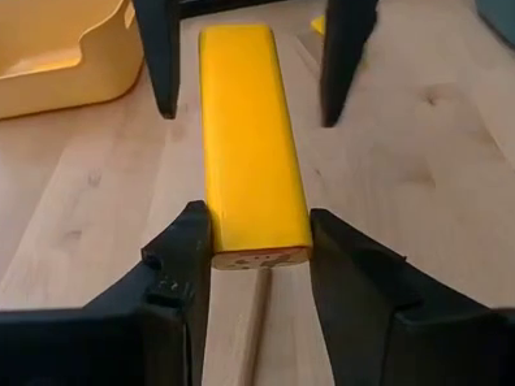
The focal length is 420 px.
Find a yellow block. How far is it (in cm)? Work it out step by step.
Pixel: (251, 139)
Endpoints: (204, 151), (294, 140)
Apparent size = √((294 - 204)² + (151 - 140)²) = 91 px
True size ≈ 2.4 cm
Distance from the camera = focal length · true size / apparent size = 420 · 2.4 / 91 = 11.1 cm
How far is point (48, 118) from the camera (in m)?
0.412
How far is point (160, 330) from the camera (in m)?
0.047
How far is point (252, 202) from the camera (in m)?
0.103
